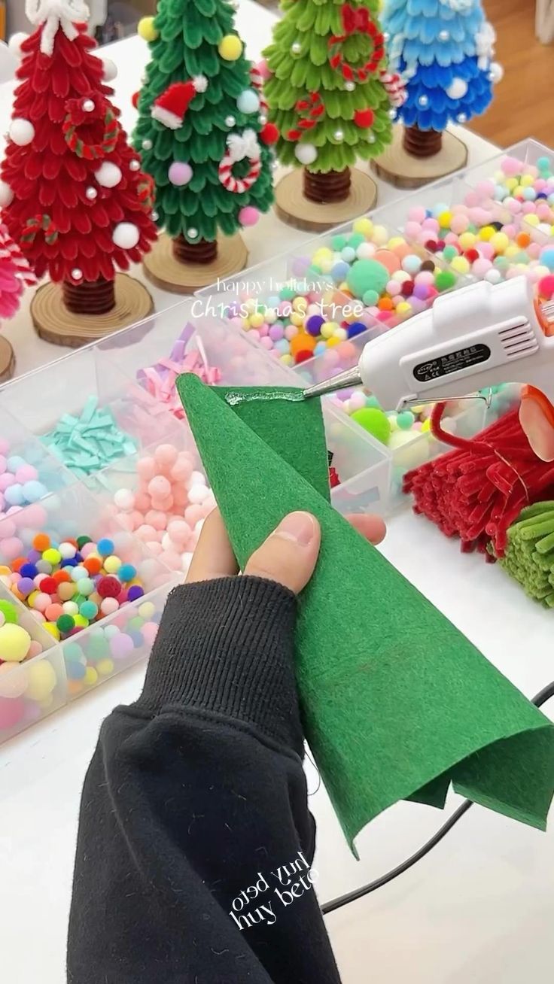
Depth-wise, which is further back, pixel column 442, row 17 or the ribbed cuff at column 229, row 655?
Pixel column 442, row 17 is deeper.
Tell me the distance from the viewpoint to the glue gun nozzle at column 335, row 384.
About 869 mm from the camera.
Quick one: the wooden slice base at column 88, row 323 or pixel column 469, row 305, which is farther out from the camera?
My answer is the wooden slice base at column 88, row 323.
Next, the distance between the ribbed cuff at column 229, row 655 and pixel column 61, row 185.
About 529 mm, straight-line.
